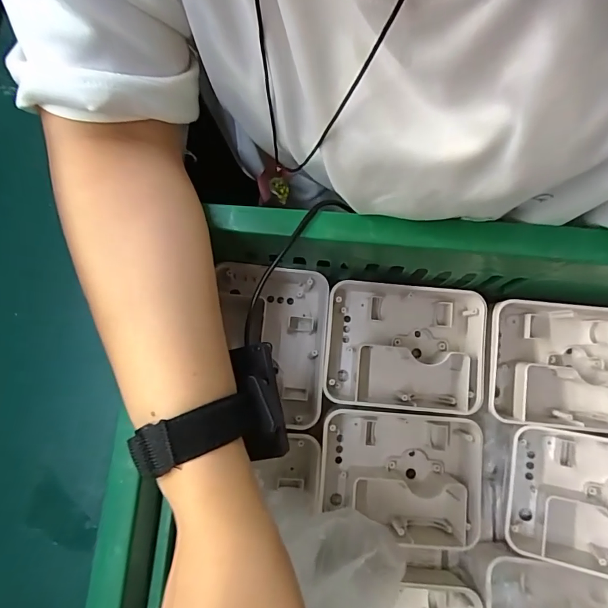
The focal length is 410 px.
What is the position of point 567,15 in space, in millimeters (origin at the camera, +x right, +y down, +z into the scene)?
(83, -91, 131)

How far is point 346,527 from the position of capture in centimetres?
25.5

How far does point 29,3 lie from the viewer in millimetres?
185

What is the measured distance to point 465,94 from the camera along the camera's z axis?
17.4cm

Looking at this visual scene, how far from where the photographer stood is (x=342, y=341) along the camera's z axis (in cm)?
36.6

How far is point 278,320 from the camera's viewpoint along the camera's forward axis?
1.209ft

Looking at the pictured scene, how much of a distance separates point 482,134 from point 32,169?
42.3cm

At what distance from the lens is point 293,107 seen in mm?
224

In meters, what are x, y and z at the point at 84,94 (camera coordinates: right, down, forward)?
(-0.105, -0.101, 0.198)

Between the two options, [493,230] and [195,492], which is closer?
[195,492]

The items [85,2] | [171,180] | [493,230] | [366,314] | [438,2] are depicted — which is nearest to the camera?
[438,2]

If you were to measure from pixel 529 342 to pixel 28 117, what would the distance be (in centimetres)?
51.2

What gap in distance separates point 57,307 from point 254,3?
402mm

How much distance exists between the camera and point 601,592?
0.330 metres

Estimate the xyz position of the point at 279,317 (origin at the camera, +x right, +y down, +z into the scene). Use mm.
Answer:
(-22, 12, 370)

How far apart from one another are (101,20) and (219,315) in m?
0.149

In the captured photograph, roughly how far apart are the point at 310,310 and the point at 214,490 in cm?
20.4

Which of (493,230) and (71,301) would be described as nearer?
(493,230)

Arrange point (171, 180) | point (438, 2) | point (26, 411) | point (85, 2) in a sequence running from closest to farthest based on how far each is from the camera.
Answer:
point (438, 2), point (85, 2), point (171, 180), point (26, 411)

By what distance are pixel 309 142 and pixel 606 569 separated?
0.373m

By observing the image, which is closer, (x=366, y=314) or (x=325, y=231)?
(x=325, y=231)

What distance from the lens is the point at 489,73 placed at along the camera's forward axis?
162 mm

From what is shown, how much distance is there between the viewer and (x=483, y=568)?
320 mm
